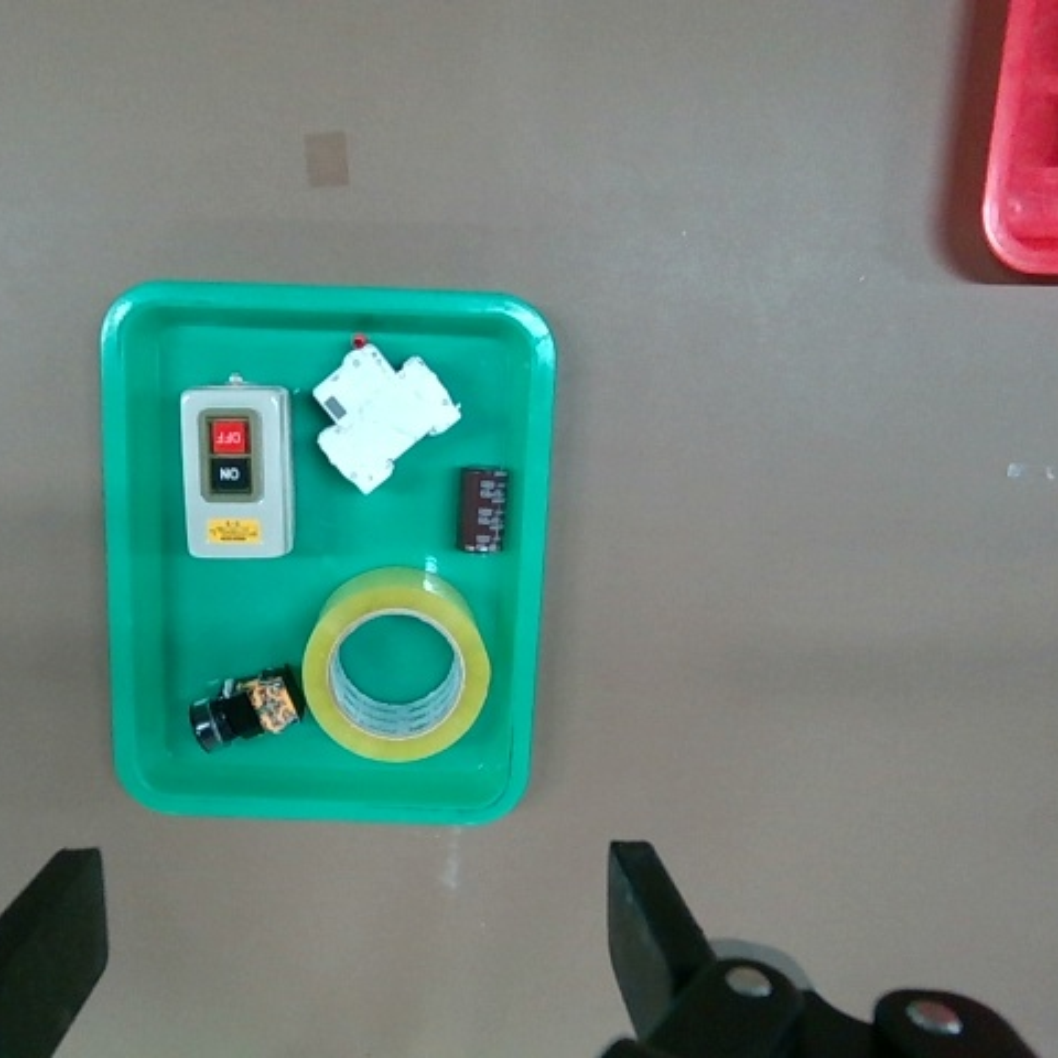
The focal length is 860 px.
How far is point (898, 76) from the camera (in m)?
0.478
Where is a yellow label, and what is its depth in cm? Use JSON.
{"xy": [223, 530], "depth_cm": 48.7}
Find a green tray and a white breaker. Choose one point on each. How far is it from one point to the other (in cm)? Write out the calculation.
Green tray: pixel (195, 622), depth: about 55.0 cm
White breaker: pixel (386, 408), depth: about 48.9 cm
Gap in the image plane: about 17.9 cm
Depth gap = 55.0 - 48.9 = 6.1 cm
Distance = sqrt(gap in the image plane^2 + depth gap^2) = sqrt(17.9^2 + 6.1^2) = 18.9 cm
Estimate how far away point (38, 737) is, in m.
0.566
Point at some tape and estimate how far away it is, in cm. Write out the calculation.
Location: (395, 732)
Edge pixels: (362, 574), (423, 758)
Size in the image = sqrt((423 - 362)^2 + (758 - 574)^2) = 194 px
Physical size: about 11.7 cm
Depth = focal length * physical size / size in the image = 860 * 11.7 / 194 = 51.9 cm
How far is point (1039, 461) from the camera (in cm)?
52.2
